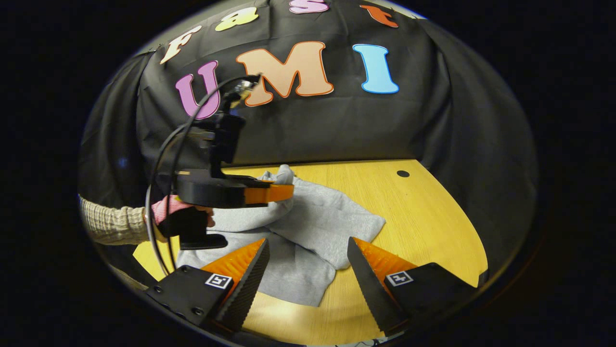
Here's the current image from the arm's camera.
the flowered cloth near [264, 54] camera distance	not in this picture
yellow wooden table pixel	[433, 217]
